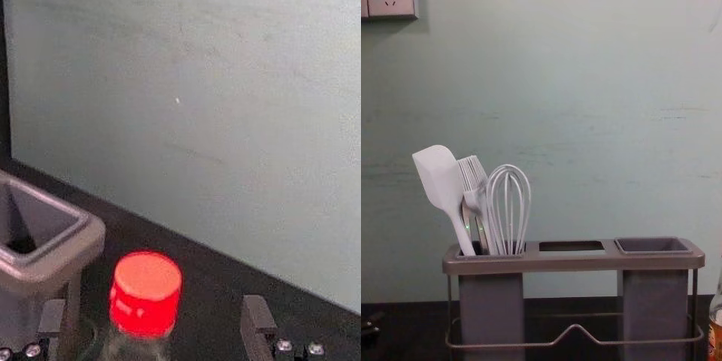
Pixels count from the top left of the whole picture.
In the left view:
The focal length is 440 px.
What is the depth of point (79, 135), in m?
0.95
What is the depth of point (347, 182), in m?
0.68
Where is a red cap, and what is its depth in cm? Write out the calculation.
Location: (147, 292)
Opposite edges: (138, 337), (151, 251)
Span in pixels = sqrt((151 - 138)**2 + (337 - 251)**2) = 87 px
Physical span ~ 3.6 cm
Depth = focal length * physical span / span in pixels = 440 * 3.6 / 87 = 18.2 cm
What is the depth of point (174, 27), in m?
0.75
